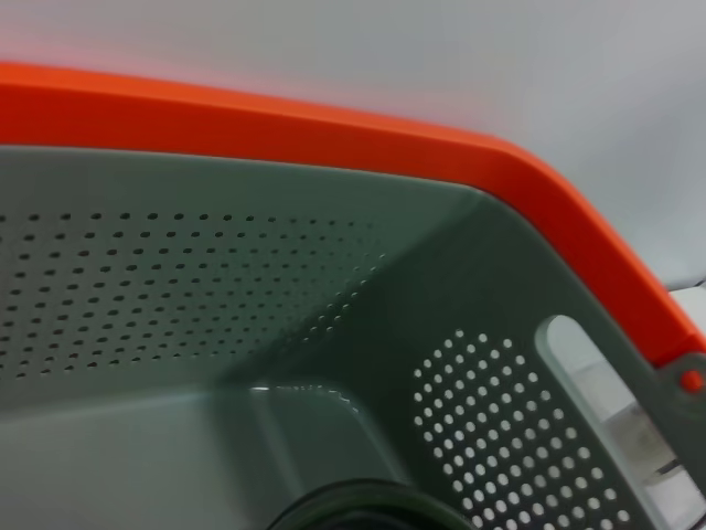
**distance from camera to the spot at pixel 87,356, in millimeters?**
About 304mm.

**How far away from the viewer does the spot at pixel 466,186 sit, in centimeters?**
About 31.2cm.

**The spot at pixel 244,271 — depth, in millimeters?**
About 300mm.

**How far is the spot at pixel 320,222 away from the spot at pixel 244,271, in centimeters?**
About 4.1cm.

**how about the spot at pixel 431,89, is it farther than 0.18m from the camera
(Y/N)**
Y.

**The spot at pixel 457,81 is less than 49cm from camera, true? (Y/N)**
Y.

